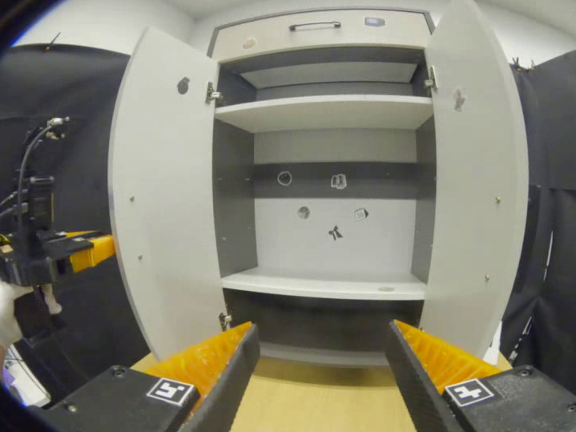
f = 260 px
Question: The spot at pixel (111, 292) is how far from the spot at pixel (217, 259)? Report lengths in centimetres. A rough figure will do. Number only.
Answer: 78

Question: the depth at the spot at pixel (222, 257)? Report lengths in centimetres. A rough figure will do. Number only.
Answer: 61

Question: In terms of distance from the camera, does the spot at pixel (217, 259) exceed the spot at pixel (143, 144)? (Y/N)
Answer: Y.

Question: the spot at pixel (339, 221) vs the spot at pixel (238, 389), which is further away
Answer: spot at pixel (339, 221)

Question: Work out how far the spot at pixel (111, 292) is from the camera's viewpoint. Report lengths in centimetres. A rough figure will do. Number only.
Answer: 92

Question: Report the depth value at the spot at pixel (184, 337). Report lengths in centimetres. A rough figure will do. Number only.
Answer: 43

